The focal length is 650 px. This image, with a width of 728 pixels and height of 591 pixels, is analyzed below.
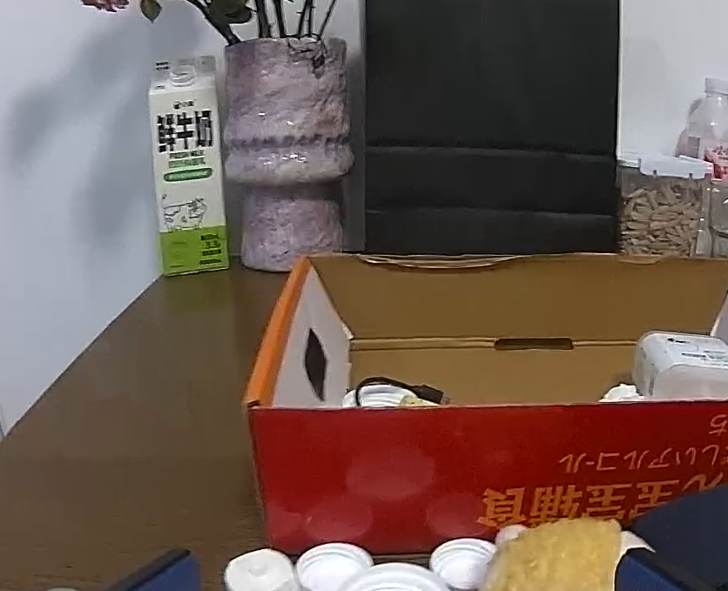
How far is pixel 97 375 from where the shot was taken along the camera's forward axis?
45.2 centimetres

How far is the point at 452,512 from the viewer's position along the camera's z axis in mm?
246

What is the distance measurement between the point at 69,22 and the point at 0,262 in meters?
0.337

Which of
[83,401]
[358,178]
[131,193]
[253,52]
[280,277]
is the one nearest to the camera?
[83,401]

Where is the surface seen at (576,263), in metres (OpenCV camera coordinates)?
(0.150, -0.025, 0.445)

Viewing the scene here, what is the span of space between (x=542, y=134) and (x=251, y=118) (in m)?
0.287

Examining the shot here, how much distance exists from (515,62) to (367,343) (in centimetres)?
33.6

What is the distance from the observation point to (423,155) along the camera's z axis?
63.8cm

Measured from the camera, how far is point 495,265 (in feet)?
1.467

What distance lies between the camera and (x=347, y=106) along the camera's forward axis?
2.185 ft

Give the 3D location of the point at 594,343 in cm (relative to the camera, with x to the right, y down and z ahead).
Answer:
(17.1, 3.3, 46.3)

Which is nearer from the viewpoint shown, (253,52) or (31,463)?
(31,463)

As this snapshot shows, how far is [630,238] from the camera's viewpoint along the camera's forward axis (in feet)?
2.150

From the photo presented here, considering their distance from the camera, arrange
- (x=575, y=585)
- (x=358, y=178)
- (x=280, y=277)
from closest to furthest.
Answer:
(x=575, y=585)
(x=280, y=277)
(x=358, y=178)

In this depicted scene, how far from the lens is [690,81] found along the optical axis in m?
0.699

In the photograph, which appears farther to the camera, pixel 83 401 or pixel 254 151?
pixel 254 151

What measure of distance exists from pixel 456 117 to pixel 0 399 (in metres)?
0.761

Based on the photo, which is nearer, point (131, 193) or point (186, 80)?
point (186, 80)

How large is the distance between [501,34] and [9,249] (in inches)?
26.57

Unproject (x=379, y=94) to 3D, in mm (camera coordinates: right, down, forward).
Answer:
(13, -200, 624)

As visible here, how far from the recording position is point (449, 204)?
64.8 cm

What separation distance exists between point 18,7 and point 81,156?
23.1cm

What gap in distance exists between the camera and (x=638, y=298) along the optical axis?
452mm
